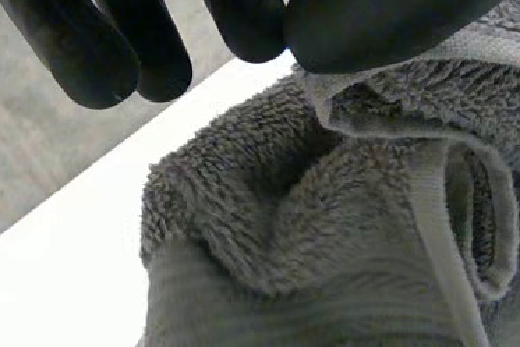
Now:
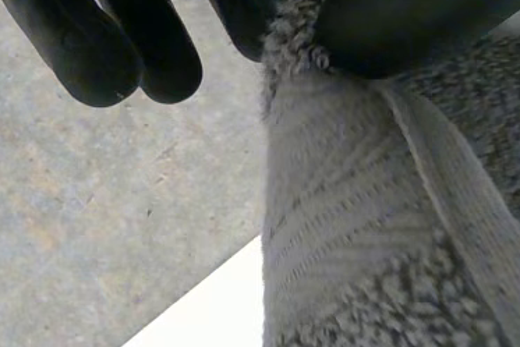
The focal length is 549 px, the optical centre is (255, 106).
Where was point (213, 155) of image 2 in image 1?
out of view
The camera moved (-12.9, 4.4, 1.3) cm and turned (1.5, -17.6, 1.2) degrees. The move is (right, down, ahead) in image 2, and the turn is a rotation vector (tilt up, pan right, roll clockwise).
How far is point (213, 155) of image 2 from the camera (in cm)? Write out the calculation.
Same point in image 1: out of view, so can't triangulate
Estimated depth ≈ 63.6 cm
